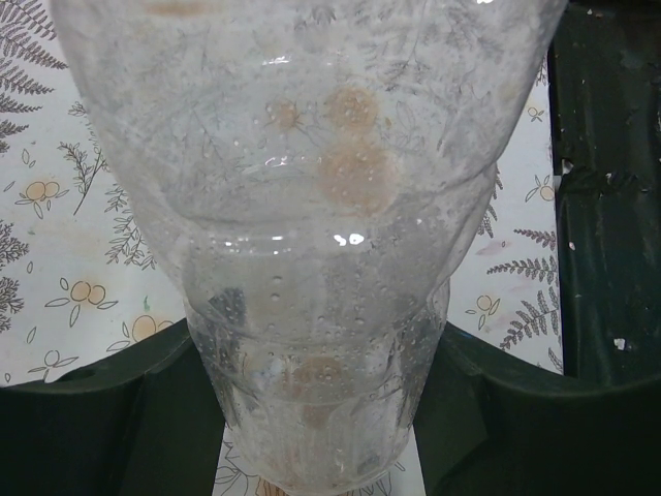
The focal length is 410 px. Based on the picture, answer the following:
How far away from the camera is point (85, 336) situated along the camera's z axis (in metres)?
0.184

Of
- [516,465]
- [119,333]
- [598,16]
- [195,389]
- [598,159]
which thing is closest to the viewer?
[516,465]

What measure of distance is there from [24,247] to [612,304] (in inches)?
11.58

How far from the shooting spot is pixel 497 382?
0.070m

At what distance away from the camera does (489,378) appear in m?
0.073

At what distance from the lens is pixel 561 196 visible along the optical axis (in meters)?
0.219

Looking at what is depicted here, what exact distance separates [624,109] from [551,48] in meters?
0.058

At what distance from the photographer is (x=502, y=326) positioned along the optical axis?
7.61 inches

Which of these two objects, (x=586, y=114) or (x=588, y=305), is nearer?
(x=588, y=305)

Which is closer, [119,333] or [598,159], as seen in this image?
[119,333]

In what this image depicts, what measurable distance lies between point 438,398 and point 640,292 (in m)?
0.171

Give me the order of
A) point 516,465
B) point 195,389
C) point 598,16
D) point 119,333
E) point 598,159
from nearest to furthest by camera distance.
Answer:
point 516,465 < point 195,389 < point 119,333 < point 598,159 < point 598,16

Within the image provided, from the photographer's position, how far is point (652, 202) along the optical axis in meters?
0.220

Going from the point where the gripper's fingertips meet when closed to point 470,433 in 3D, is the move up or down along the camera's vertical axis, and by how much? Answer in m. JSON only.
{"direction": "down", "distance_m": 0.017}

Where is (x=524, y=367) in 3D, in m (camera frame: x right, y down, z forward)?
(0.041, 0.023, 0.081)

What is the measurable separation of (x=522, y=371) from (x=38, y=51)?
0.290 meters

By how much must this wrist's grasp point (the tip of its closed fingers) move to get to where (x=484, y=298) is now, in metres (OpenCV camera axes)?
(0.081, 0.005, 0.048)

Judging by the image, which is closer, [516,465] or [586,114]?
[516,465]

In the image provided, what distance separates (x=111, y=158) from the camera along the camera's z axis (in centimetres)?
21.1

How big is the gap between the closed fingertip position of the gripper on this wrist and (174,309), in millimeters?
80

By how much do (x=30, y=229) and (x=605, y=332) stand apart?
0.289 meters

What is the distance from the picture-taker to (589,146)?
0.231 m

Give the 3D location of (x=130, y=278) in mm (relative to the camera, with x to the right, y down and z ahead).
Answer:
(-92, 13, 193)

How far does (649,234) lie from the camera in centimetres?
21.5

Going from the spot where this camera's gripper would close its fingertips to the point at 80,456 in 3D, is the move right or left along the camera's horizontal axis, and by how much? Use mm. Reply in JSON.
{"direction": "left", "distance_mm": 33}

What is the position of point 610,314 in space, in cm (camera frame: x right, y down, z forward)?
(14.5, 3.1, 20.1)

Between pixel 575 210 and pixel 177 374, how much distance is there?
0.220m
